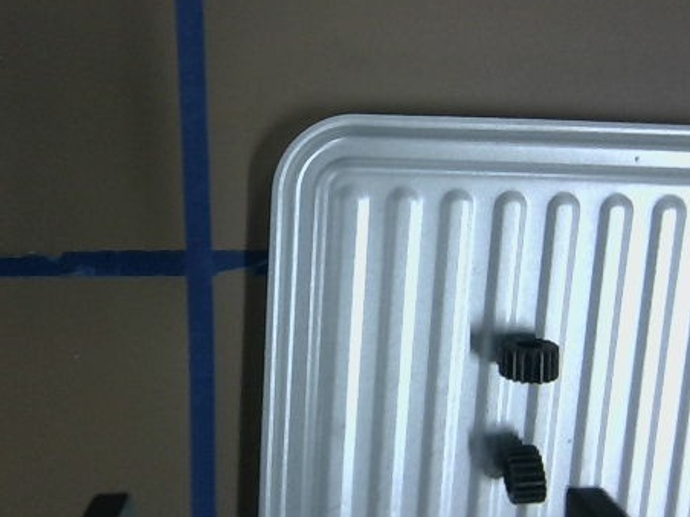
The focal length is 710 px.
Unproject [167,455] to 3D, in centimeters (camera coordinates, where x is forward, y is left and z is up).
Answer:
(27.9, 7.1, -7.9)

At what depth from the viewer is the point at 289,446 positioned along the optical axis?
0.926ft

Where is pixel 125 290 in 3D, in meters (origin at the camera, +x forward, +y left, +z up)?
(0.267, 0.084, -0.012)

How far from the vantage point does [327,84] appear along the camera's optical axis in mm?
262

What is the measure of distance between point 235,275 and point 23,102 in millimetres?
101

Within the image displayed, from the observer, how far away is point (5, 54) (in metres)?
0.249

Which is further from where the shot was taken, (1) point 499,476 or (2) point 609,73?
(1) point 499,476

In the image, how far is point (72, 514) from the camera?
0.919 feet

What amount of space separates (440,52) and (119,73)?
118 millimetres

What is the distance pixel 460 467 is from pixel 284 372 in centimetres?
8.1

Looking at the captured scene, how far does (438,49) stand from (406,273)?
0.277 ft

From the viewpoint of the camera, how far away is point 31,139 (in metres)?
0.255

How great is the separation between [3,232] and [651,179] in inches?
9.68

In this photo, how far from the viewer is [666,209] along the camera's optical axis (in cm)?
28.1

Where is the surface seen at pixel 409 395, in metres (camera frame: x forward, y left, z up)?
(0.283, -0.025, -0.054)

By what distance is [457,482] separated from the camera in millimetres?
291

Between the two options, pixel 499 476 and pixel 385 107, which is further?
pixel 499 476

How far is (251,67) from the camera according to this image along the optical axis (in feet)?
0.847

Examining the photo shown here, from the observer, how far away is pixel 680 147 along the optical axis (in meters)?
0.277

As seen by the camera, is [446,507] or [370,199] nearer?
[370,199]

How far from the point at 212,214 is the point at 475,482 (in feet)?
0.494
